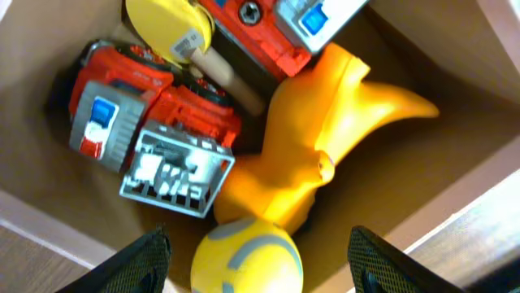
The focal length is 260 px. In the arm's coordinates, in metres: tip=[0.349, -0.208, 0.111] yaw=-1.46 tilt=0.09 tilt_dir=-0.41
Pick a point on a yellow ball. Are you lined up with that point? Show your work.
Yellow ball: pixel (246, 260)
Where the gripper would land: (254, 160)
Error right in the picture: about -0.005 m
Error up in the picture: about -0.026 m
Picture right, in the arm's axes = (cos(yaw), sin(yaw)) = (cos(-1.46), sin(-1.46)) = (0.111, -0.994)
Picture up, in the arm's axes = (-sin(yaw), cos(yaw)) = (0.994, 0.111)
Move = error right * picture right + error up * picture up = -0.005 * (0.111, -0.994) + (-0.026) * (0.994, 0.111) = (-0.026, 0.002) m
Goal = tip + move = (0.349, -0.208) + (-0.026, 0.002) = (0.323, -0.206) m
Length of the move = sqrt((-0.026)^2 + 0.002^2) = 0.026 m
Lined up (within 0.02 m)? 0.026 >= 0.02, so no
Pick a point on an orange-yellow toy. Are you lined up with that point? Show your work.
Orange-yellow toy: pixel (329, 108)
Where the gripper would land: (254, 160)
Error right in the picture: about 0.039 m
Error up in the picture: about 0.034 m
Picture right, in the arm's axes = (cos(yaw), sin(yaw)) = (cos(-1.46), sin(-1.46)) = (0.111, -0.994)
Picture up, in the arm's axes = (-sin(yaw), cos(yaw)) = (0.994, 0.111)
Move = error right * picture right + error up * picture up = 0.039 * (0.111, -0.994) + 0.034 * (0.994, 0.111) = (0.038, -0.035) m
Goal = tip + move = (0.349, -0.208) + (0.038, -0.035) = (0.387, -0.243) m
Length of the move = sqrt(0.038^2 + (-0.035)^2) = 0.052 m
Lined up (within 0.02 m)? 0.052 >= 0.02, so no
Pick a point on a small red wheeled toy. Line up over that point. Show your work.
Small red wheeled toy: pixel (156, 129)
Where the gripper would land: (254, 160)
Error right in the picture: about -0.045 m
Error up in the picture: about 0.030 m
Picture right, in the arm's axes = (cos(yaw), sin(yaw)) = (cos(-1.46), sin(-1.46)) = (0.111, -0.994)
Picture up, in the arm's axes = (-sin(yaw), cos(yaw)) = (0.994, 0.111)
Move = error right * picture right + error up * picture up = -0.045 * (0.111, -0.994) + 0.030 * (0.994, 0.111) = (0.025, 0.048) m
Goal = tip + move = (0.349, -0.208) + (0.025, 0.048) = (0.374, -0.160) m
Length of the move = sqrt(0.025^2 + 0.048^2) = 0.054 m
Lined up before moving (within 0.02 m)? 0.054 >= 0.02, so no
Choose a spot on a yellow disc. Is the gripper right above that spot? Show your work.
Yellow disc: pixel (172, 23)
Where the gripper would land: (254, 160)
Error right in the picture: about -0.045 m
Error up in the picture: about 0.076 m
Picture right, in the arm's axes = (cos(yaw), sin(yaw)) = (cos(-1.46), sin(-1.46)) = (0.111, -0.994)
Picture up, in the arm's axes = (-sin(yaw), cos(yaw)) = (0.994, 0.111)
Move = error right * picture right + error up * picture up = -0.045 * (0.111, -0.994) + 0.076 * (0.994, 0.111) = (0.071, 0.053) m
Goal = tip + move = (0.349, -0.208) + (0.071, 0.053) = (0.420, -0.155) m
Length of the move = sqrt(0.071^2 + 0.053^2) = 0.089 m
Lined up (within 0.02 m)? 0.089 >= 0.02, so no
